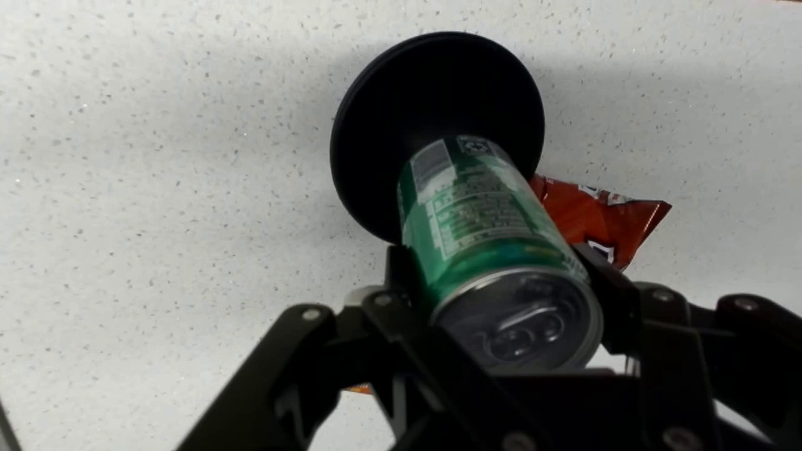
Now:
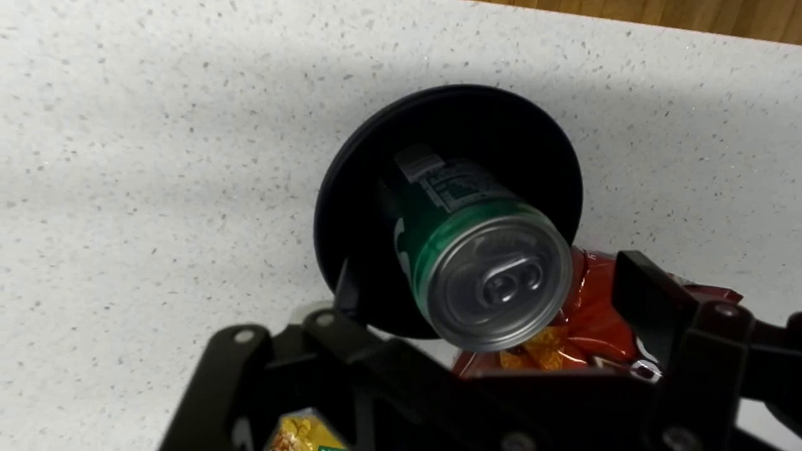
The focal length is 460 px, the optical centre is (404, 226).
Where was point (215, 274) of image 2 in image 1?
[230, 203]
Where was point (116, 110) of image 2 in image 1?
[143, 58]
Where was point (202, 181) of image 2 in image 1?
[216, 120]
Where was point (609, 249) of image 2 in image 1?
[566, 178]
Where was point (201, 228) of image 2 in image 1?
[217, 163]
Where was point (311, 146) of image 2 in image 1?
[309, 88]
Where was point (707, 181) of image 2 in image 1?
[649, 116]
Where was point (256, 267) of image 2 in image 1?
[265, 197]
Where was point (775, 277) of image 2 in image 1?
[713, 202]
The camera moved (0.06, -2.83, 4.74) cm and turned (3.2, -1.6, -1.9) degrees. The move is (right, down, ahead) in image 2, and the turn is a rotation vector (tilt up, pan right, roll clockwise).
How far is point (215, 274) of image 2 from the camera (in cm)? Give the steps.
Match in image 1: (230, 203)
Lens distortion: small
Without the rotation = (230, 203) rotated by (-3.2, 1.6, 1.9) degrees = (245, 223)
Disparity in y = 223 − 274 = -51 px
Pixels from centre = 223 − 226 = -3 px
Depth = (focal length × move down − pixels from centre × move ahead) ÷ disparity = (460 × (-2.83) − (-3) × 4.74) ÷ (-51) = (-1301.8 − (-14.22)) ÷ (-51) = -1287.58 ÷ (-51) = 25.2 cm
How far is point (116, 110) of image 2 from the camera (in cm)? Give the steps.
Match in image 1: (143, 58)
Lens distortion: small
Without the rotation = (143, 58) rotated by (-3.2, 1.6, 1.9) degrees = (169, 81)
Disparity in x = 169 − 116 = 53 px
Pixels from centre = 169 − 404 = -235 px
Depth = (focal length × move right − pixels from centre × move ahead) ÷ disparity = (460 × 0.06 − (-235) × 4.74) ÷ 53 = (27.6 − (-1113.9)) ÷ 53 = 1141.5 ÷ 53 = 21.5 cm
